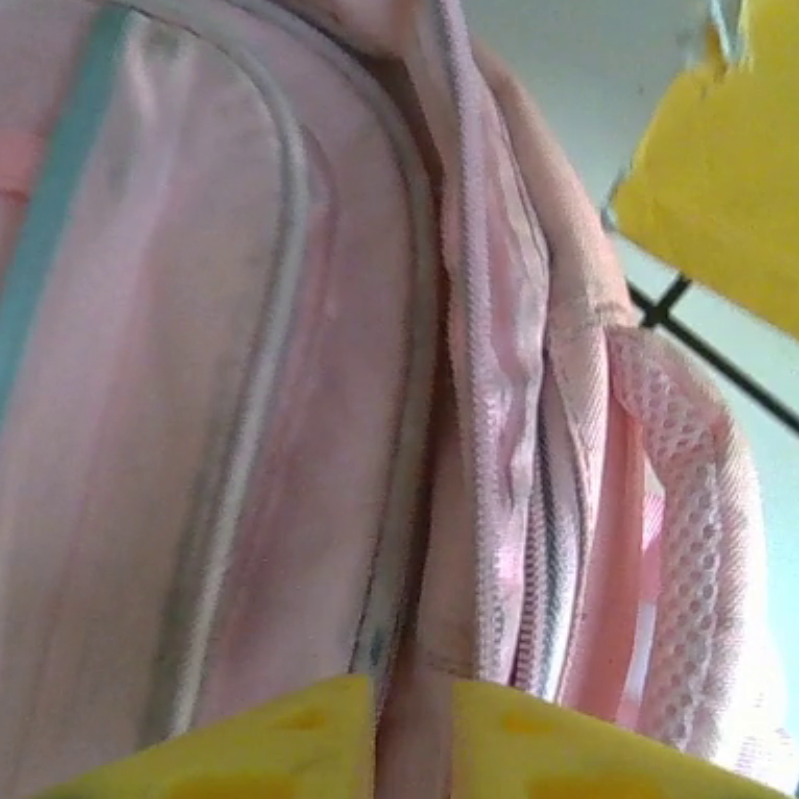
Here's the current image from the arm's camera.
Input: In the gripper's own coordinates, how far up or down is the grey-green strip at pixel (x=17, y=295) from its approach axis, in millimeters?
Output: Up: 22 millimeters.
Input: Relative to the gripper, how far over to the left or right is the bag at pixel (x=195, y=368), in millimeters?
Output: Left: 41 millimeters.
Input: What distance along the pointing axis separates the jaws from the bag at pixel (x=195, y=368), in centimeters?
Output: 7.9 centimeters.
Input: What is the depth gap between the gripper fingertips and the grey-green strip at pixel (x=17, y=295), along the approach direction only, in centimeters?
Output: 8.7 centimeters.
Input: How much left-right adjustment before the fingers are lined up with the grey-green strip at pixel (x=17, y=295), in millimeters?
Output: Left: 77 millimeters.
